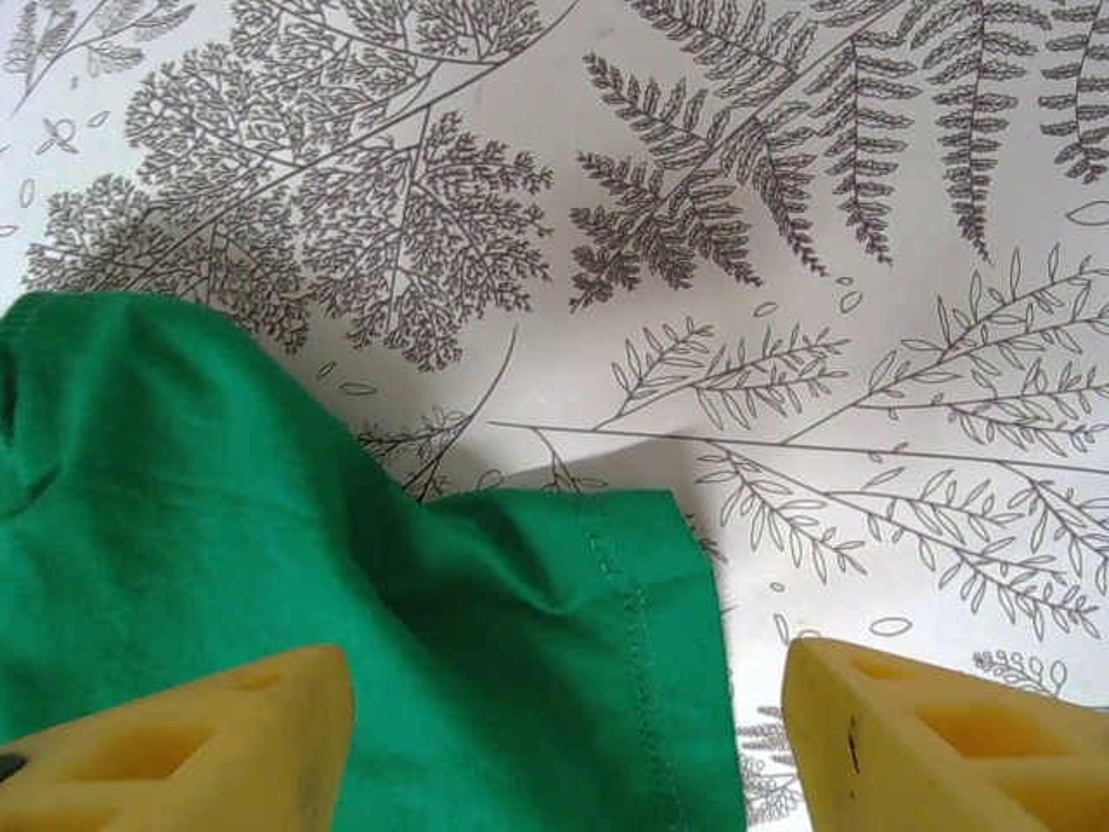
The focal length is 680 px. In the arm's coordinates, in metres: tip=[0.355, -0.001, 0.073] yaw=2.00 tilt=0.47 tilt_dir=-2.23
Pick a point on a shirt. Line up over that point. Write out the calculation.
Shirt: at (642, 694)
Spot straight below the gripper: (622, 571)
Offset right in the image ~ 0.004 m
Offset up in the image ~ -0.028 m
Image right, in the arm's axes = (cos(yaw), sin(yaw)) = (cos(2.00), sin(2.00)) = (-0.416, 0.909)
Image up, in the arm's axes = (-sin(yaw), cos(yaw)) = (-0.909, -0.416)
Move = offset right * image right + offset up * image up = 0.004 * (-0.416, 0.909) + (-0.028) * (-0.909, -0.416) = (0.024, 0.015) m
Target = tip + move = (0.355, -0.001) + (0.024, 0.015) = (0.379, 0.014) m
Length of the move = sqrt(0.024**2 + 0.015**2) = 0.028 m
Lined up already (within 0.02 m)? 0.028 >= 0.02, so no
